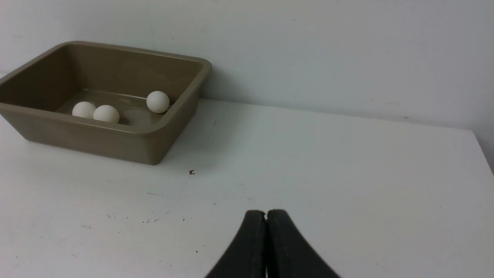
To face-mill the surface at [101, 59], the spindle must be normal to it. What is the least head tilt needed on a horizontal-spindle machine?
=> 2°
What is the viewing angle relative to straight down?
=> 51°
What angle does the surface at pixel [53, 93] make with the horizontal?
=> 87°
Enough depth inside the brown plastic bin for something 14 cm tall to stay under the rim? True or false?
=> false
